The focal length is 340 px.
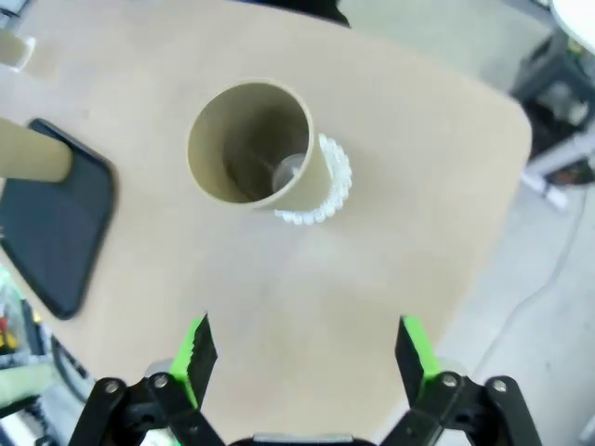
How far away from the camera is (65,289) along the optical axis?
1.413 feet

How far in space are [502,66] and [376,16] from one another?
24.64 inches

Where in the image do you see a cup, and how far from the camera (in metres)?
(256,150), 0.307 metres

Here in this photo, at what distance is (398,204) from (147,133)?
33.1cm

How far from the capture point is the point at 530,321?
1.13 m

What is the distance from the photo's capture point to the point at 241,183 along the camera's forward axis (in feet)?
0.98

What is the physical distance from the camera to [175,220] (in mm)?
391

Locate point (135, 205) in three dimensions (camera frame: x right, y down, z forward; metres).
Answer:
(-0.220, -0.033, 0.405)

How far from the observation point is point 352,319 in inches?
13.50

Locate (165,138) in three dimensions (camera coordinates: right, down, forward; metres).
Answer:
(-0.178, -0.118, 0.399)

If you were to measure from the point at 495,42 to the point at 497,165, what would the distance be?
1374mm

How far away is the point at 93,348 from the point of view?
1.375ft

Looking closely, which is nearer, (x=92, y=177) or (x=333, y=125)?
(x=333, y=125)

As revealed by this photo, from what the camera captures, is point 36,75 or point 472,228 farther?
point 36,75

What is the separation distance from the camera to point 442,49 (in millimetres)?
1261

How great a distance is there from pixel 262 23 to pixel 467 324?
4.096 ft

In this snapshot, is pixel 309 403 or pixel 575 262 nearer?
pixel 309 403

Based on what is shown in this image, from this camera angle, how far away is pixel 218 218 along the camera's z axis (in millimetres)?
378
